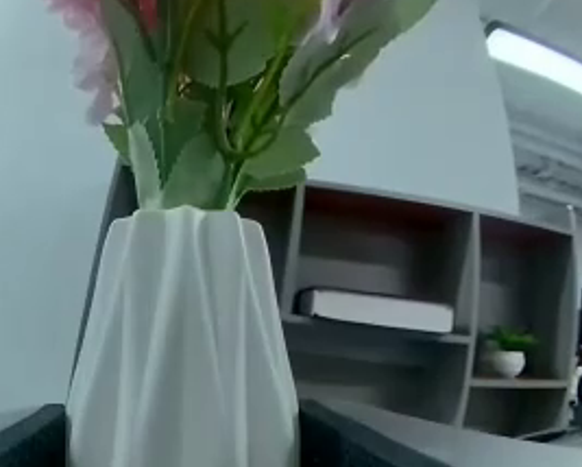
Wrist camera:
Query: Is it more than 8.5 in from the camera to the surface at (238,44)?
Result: No.
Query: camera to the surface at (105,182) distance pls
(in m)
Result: ~0.615 m.
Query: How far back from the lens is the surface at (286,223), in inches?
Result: ~24.8 in.
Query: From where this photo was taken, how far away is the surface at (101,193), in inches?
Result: ~23.9 in.
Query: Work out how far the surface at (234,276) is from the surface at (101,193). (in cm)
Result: ~64.5 cm.
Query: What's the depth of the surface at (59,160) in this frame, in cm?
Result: ~60.6 cm.
